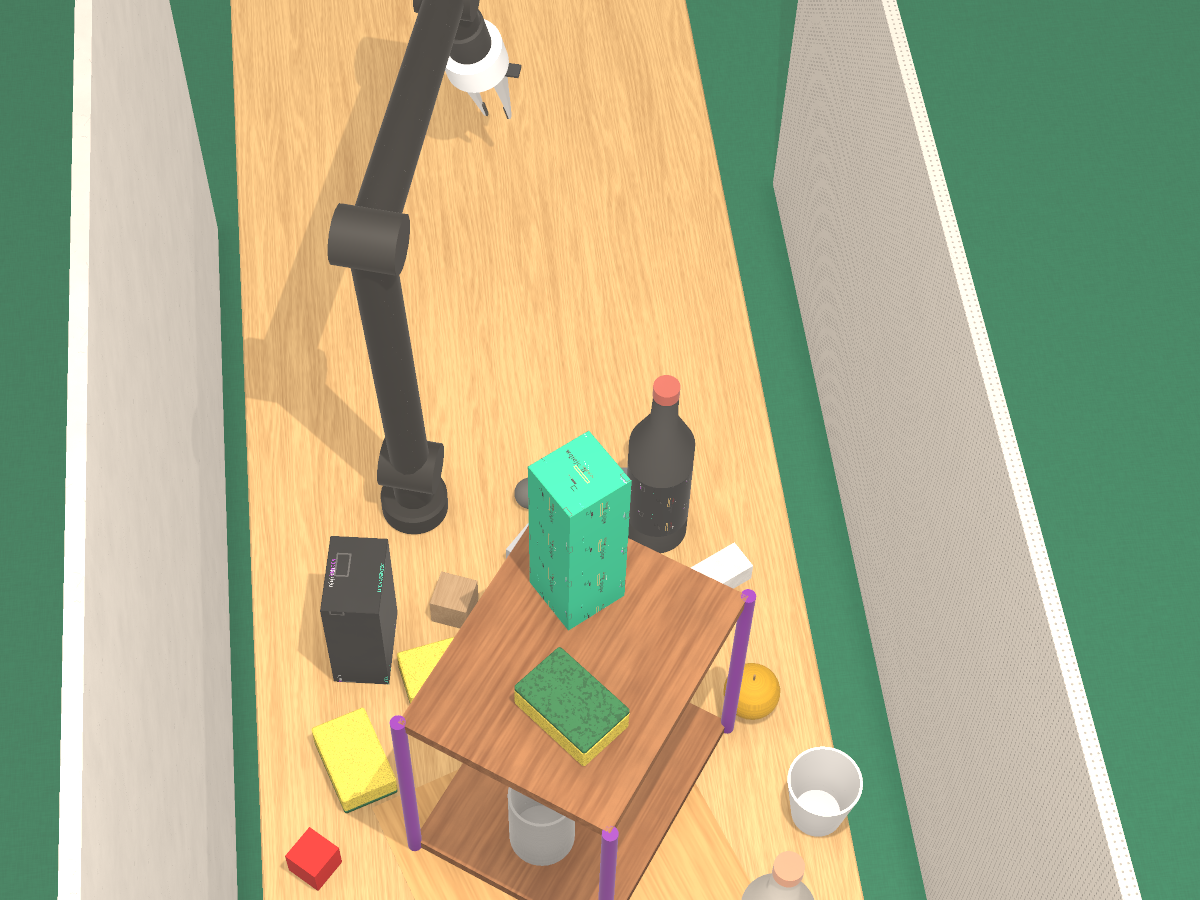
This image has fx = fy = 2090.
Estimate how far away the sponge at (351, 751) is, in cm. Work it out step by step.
Actual span ≈ 10.4 cm
Endpoints: (337, 718), (373, 802)
Apparent span = √((373 − 337)² + (802 − 718)²) = 91 px
Distance = focal length × actual span / apparent span = 2090 × 10.4 / 91 = 238.9 cm
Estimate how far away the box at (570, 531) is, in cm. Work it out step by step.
Actual span ≈ 9.7 cm
Endpoints: (529, 531), (628, 531)
Apparent span = 628 − 529 = 99 px
Distance = focal length × actual span / apparent span = 2090 × 9.7 / 99 = 204.8 cm
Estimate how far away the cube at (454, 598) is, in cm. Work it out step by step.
Actual span ≈ 5.9 cm
Endpoints: (448, 624), (460, 576)
Apparent span = √((460 − 448)² + (624 − 576)²) = 49 px
Distance = focal length × actual span / apparent span = 2090 × 5.9 / 49 = 251.7 cm
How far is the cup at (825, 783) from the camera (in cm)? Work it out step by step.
Actual span ≈ 9.6 cm
Endpoints: (825, 747), (825, 835)
Apparent span = 835 − 747 = 88 px
Distance = focal length × actual span / apparent span = 2090 × 9.6 / 88 = 228.0 cm
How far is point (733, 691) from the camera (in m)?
2.300
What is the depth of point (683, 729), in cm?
237.6
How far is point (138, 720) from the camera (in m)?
2.284
